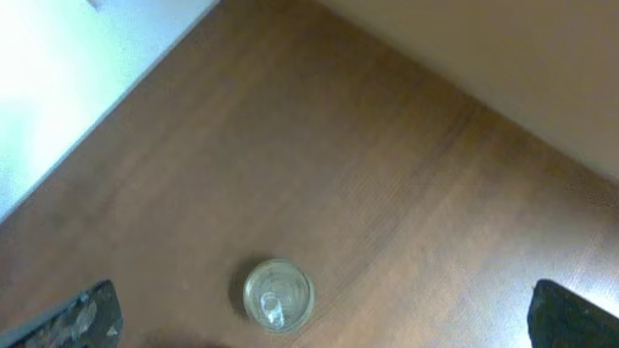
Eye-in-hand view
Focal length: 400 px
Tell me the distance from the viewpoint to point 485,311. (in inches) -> 17.3 inches.
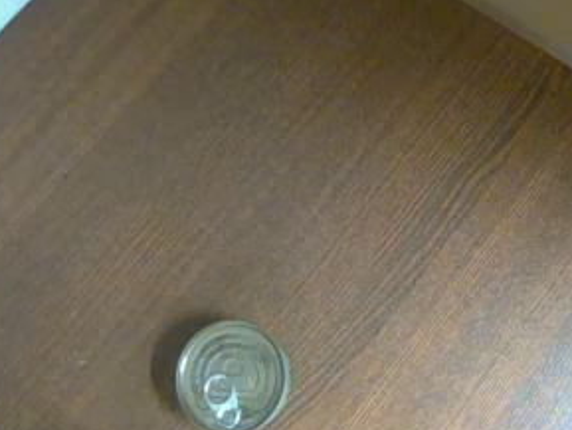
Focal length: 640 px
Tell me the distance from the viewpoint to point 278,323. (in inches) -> 19.0 inches.
